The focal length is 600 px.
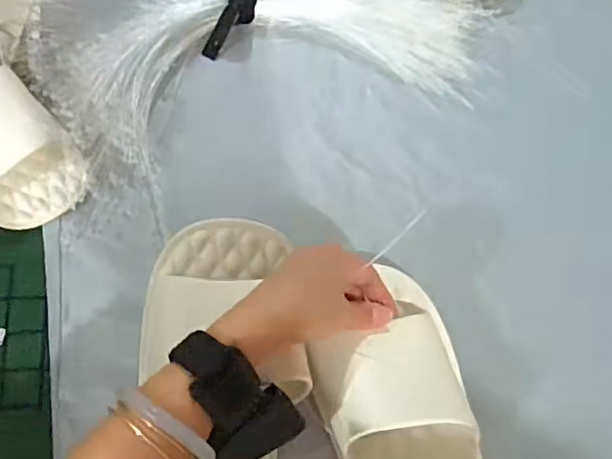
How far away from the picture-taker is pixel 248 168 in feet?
1.71

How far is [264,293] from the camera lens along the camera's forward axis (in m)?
0.34

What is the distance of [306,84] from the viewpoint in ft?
1.90

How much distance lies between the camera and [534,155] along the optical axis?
1.856 feet

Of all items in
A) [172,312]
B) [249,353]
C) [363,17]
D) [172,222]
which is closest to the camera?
[249,353]

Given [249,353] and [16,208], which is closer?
[249,353]

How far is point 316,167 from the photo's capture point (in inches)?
20.89

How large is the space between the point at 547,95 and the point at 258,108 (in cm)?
27.9

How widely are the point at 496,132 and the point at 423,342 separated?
0.24m

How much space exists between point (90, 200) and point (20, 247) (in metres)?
0.07

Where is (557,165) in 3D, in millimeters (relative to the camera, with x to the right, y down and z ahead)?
(219, -55, 561)

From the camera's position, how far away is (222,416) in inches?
12.78

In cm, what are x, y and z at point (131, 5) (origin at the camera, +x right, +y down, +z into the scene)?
(-16.7, -21.1, 56.8)

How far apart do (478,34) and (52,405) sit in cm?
52.2

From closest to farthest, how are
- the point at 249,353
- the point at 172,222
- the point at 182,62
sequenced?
the point at 249,353 → the point at 172,222 → the point at 182,62

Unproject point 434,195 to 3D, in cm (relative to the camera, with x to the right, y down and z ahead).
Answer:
(10.9, -2.8, 53.9)

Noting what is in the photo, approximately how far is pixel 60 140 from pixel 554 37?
49.9cm

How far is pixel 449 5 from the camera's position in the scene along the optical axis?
631 millimetres

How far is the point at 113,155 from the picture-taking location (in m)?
0.49

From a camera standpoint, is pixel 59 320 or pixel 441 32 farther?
pixel 441 32

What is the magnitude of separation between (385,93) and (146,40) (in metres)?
0.23

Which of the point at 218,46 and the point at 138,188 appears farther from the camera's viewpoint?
the point at 218,46

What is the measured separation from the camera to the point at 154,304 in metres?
0.43
